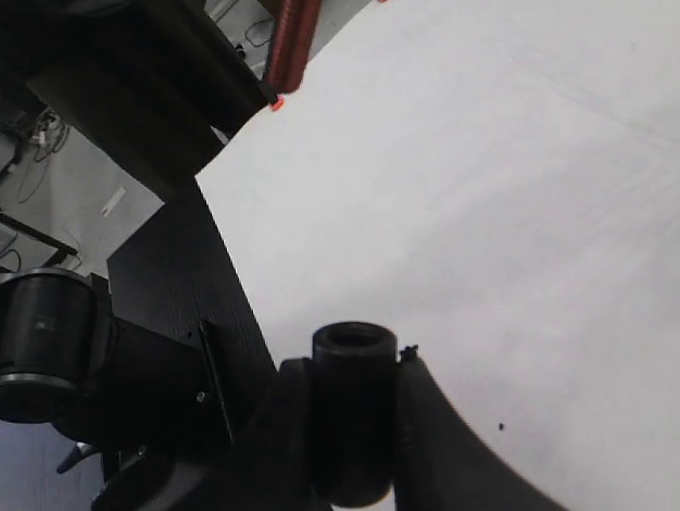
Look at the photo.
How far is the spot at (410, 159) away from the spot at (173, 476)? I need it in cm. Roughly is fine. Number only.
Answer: 32
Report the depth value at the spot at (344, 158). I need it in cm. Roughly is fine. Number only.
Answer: 50
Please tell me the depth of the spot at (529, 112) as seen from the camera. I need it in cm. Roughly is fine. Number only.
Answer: 40
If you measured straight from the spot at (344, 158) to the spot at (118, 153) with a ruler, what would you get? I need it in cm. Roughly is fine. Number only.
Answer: 74
